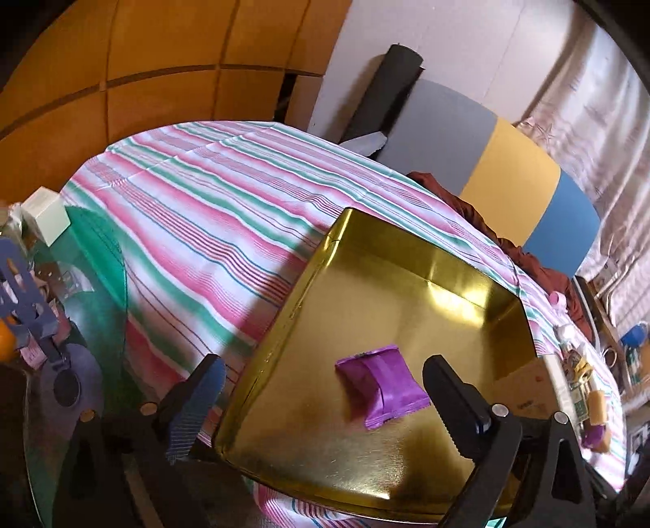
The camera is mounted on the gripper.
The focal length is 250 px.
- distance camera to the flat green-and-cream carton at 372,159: Not in frame.
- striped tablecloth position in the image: 211,227
